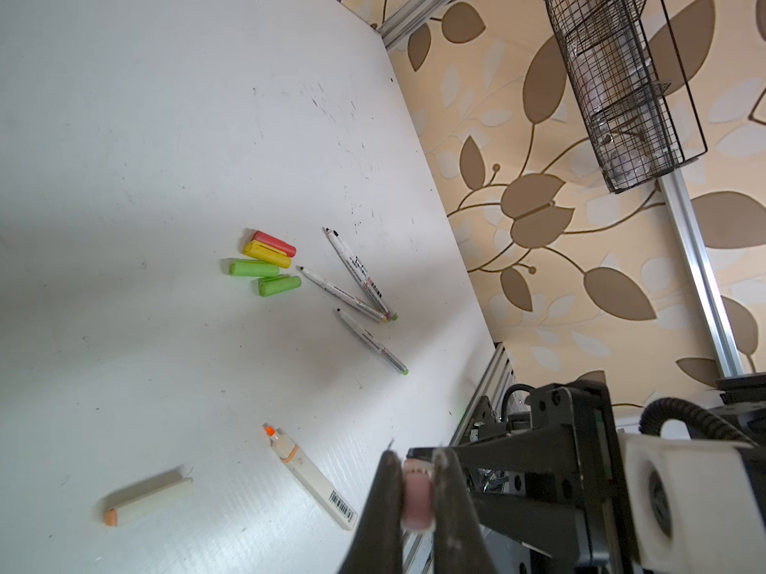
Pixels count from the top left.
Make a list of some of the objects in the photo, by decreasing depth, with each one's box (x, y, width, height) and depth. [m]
1. white marker pen: [324, 228, 73, 92], 0.390 m
2. green marker cap: [259, 276, 42, 21], 0.283 m
3. yellow marker cap: [243, 241, 48, 27], 0.282 m
4. white marker pen: [263, 424, 95, 106], 0.269 m
5. green marker cap: [229, 260, 51, 17], 0.266 m
6. white orange-tipped marker: [104, 477, 89, 50], 0.185 m

